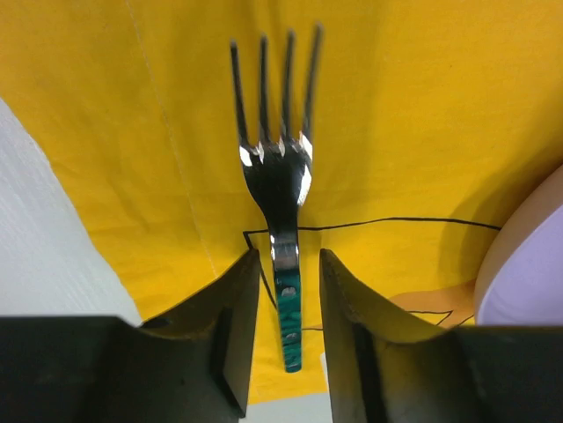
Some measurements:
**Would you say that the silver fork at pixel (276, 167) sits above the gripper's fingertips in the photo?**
Yes

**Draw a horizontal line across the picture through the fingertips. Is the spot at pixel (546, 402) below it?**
Yes

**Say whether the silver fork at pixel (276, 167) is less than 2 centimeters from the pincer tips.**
No

